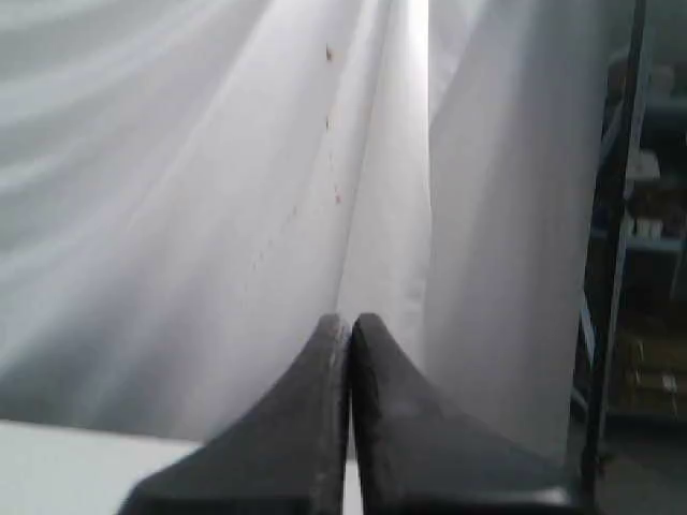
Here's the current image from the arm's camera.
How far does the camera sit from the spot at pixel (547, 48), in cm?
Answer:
99.4
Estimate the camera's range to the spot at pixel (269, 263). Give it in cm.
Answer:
94.9
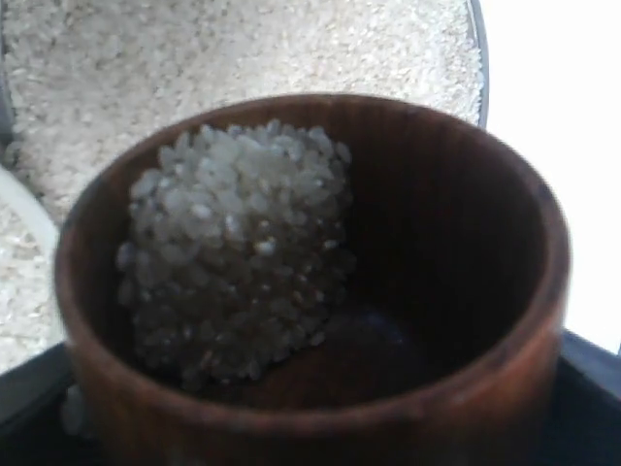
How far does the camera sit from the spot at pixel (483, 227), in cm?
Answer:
9.5
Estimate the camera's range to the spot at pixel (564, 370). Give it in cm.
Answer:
7.7
